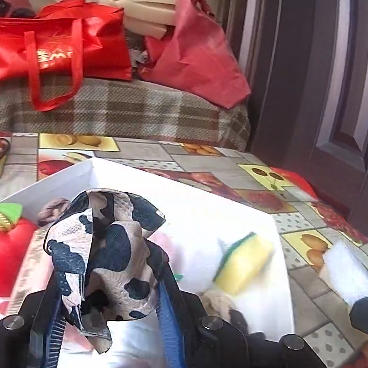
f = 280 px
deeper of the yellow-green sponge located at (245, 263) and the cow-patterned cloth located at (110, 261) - the yellow-green sponge
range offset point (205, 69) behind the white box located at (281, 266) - 0.483 m
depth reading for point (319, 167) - 0.867 m
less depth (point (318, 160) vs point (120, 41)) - point (120, 41)
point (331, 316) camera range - 0.253 m
